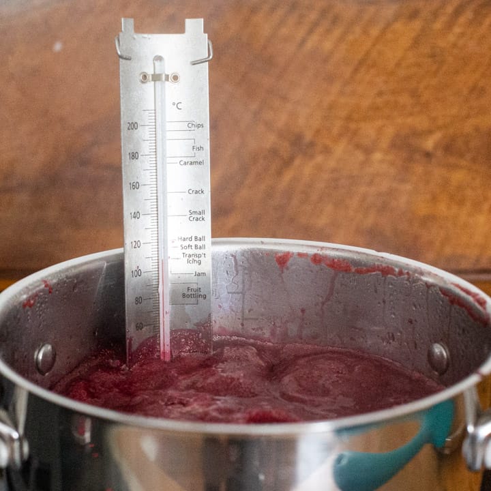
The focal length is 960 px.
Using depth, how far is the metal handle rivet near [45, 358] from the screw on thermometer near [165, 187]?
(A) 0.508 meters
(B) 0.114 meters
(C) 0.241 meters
B
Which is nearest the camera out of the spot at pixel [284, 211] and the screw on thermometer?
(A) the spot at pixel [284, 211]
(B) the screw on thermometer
B
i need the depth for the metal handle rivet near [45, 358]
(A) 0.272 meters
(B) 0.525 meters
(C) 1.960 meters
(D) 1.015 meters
B
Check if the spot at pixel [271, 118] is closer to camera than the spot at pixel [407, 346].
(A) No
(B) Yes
A
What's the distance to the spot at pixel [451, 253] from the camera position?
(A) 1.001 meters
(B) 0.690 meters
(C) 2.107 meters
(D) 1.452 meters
B
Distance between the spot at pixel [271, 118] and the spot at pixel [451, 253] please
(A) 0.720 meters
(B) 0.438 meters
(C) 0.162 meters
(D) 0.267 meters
C
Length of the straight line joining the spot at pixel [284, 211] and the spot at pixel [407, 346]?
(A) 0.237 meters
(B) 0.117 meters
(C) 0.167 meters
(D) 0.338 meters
C
